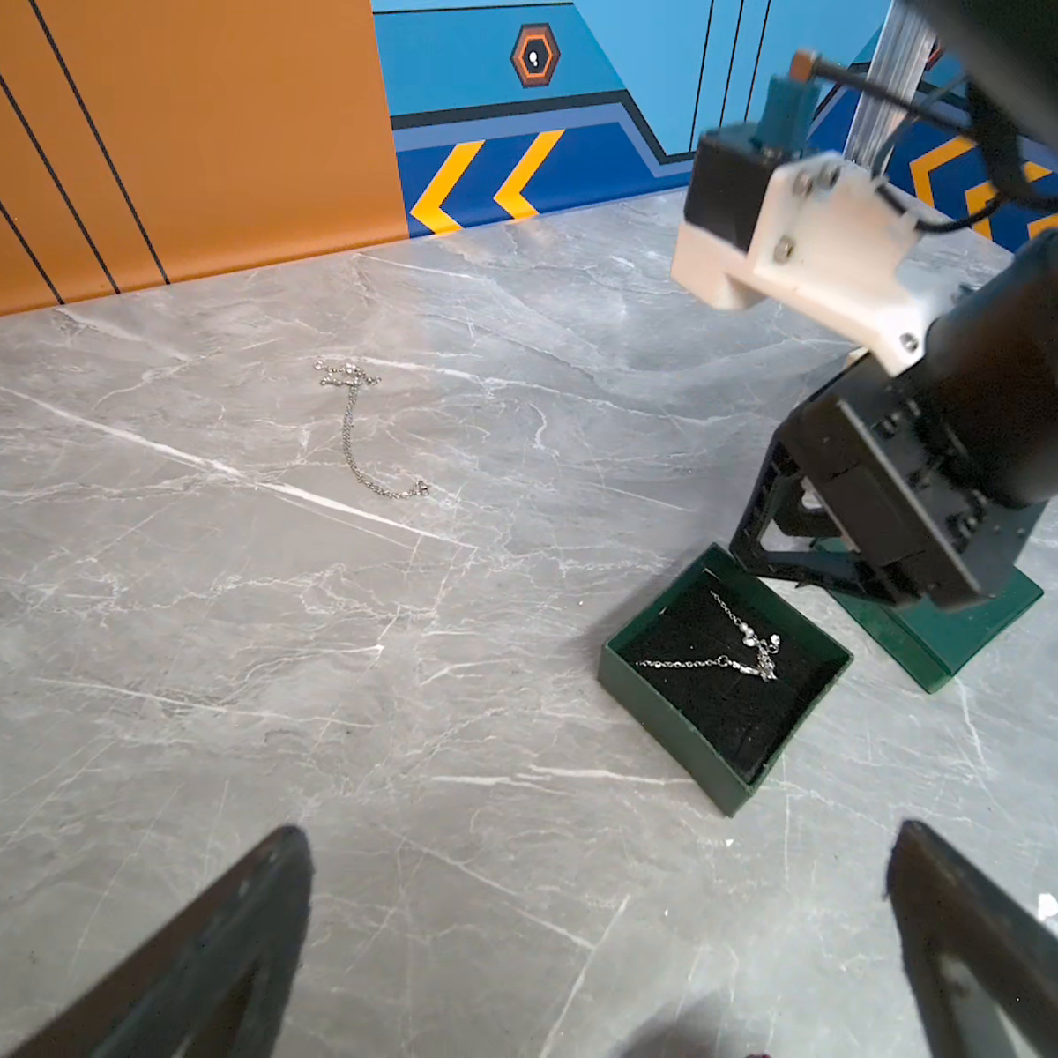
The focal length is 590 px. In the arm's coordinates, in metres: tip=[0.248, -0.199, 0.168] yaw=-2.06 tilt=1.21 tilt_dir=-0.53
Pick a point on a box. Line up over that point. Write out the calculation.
Box: pixel (679, 737)
Where the gripper would land: (561, 984)
Gap right in the image ~ 0.046 m
Gap up in the image ~ 0.078 m
Image right, in the arm's axes = (cos(yaw), sin(yaw)) = (cos(-2.06), sin(-2.06)) = (-0.470, -0.883)
Image up, in the arm's axes = (-sin(yaw), cos(yaw)) = (0.883, -0.470)
Move = gap right * image right + gap up * image up = 0.046 * (-0.470, -0.883) + 0.078 * (0.883, -0.470) = (0.047, -0.077) m
Goal = tip + move = (0.248, -0.199) + (0.047, -0.077) = (0.295, -0.276) m
Distance to move = sqrt(0.047**2 + (-0.077)**2) = 0.090 m
Lined up before moving (within 0.02 m)? 0.090 >= 0.02, so no
